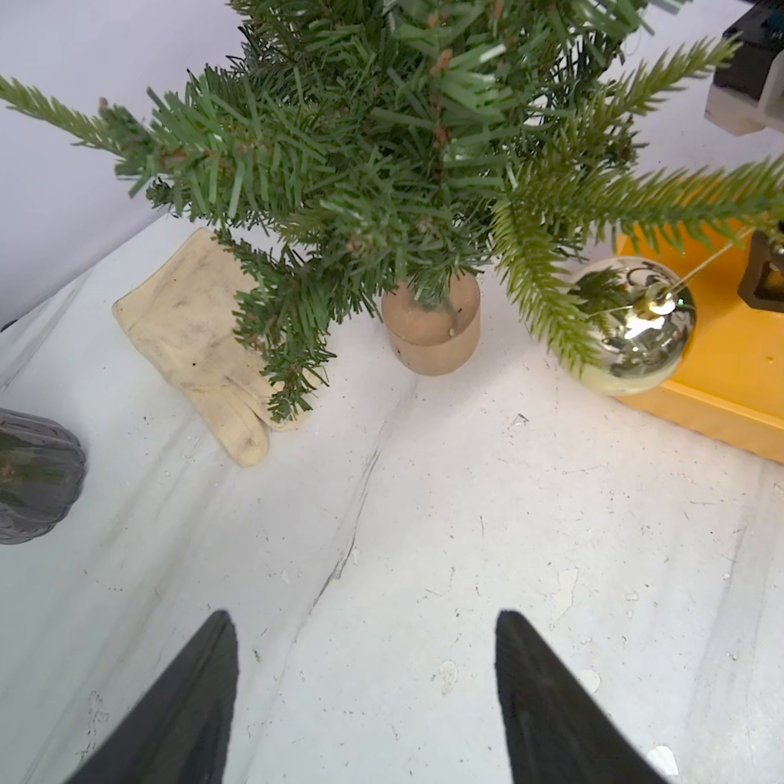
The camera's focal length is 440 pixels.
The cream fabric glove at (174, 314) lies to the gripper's left.
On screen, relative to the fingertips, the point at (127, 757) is lower.
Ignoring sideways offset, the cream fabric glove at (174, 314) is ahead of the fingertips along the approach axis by 37 cm.
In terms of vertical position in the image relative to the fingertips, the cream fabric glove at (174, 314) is further up.
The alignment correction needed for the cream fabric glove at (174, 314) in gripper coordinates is 20 cm to the left and 5 cm down.
